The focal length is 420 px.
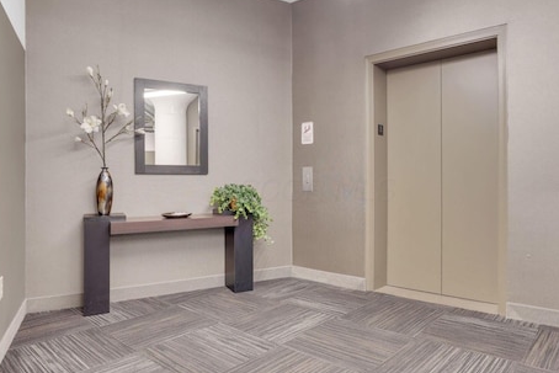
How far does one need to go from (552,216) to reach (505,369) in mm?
1227

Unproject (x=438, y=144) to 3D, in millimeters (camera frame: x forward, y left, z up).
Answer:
(3655, -1450, 380)

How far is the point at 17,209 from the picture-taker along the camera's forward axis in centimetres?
316

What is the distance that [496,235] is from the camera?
3278mm

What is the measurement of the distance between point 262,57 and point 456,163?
2.31 m

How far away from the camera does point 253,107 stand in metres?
4.44

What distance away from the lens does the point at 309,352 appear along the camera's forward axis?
254cm

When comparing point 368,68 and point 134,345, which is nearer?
point 134,345

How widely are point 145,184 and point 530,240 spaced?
3.24 metres

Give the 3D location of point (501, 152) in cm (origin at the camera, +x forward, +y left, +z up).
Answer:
(305, -171, 26)

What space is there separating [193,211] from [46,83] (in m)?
1.62

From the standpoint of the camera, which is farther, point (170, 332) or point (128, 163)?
point (128, 163)

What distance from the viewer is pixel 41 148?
11.6 ft

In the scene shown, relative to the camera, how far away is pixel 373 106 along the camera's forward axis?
3.91 meters

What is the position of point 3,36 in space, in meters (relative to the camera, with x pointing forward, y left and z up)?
(2.65, 1.64, 0.90)

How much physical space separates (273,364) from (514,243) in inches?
78.1

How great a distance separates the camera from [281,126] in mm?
4610

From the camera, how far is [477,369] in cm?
221

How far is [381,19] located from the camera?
150 inches

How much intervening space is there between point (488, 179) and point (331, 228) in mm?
1580

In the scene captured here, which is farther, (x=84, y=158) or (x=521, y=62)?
(x=84, y=158)
